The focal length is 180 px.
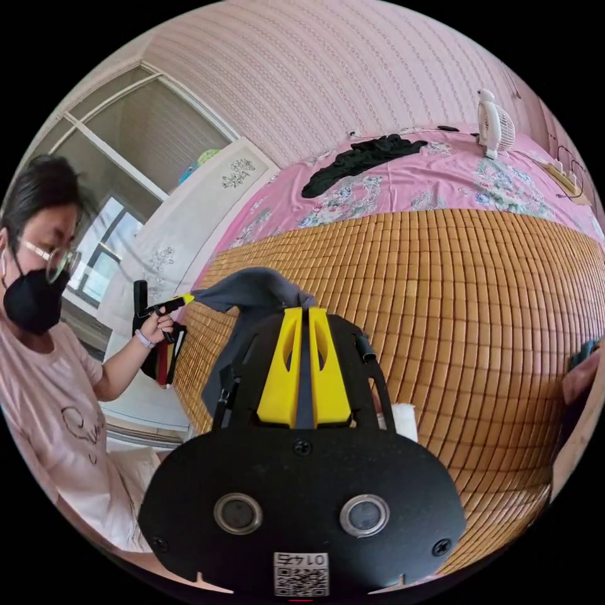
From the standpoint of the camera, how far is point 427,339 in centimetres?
27.2

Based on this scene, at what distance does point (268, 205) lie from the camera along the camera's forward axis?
112.9cm

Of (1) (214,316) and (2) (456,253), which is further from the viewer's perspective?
(1) (214,316)

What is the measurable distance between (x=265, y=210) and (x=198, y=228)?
561 millimetres

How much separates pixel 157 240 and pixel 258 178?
1.092 meters

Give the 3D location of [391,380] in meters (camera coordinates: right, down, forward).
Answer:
(0.161, 0.130, 0.281)

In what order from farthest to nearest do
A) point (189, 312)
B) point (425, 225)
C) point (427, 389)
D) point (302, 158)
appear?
point (302, 158)
point (189, 312)
point (425, 225)
point (427, 389)

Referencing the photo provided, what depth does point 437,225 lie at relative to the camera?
13.90 inches

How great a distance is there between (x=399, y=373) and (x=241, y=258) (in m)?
0.898

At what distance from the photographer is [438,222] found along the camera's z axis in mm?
352

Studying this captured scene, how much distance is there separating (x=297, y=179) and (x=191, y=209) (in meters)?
0.848

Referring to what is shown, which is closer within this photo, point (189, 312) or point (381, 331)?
point (381, 331)

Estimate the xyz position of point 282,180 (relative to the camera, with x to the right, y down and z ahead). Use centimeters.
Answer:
(-17.5, -110.1, 128.7)

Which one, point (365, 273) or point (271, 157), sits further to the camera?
point (271, 157)

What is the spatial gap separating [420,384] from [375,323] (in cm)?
15.1

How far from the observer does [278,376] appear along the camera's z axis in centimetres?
7.2

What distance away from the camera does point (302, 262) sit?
583mm

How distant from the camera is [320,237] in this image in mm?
597

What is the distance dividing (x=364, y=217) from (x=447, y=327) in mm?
425

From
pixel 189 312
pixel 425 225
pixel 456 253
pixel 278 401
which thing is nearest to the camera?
pixel 278 401

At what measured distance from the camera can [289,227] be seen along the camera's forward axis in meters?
0.760

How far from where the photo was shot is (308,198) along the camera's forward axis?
2.665 feet

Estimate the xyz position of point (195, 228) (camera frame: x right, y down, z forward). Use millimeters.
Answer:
(-830, -616, 1137)
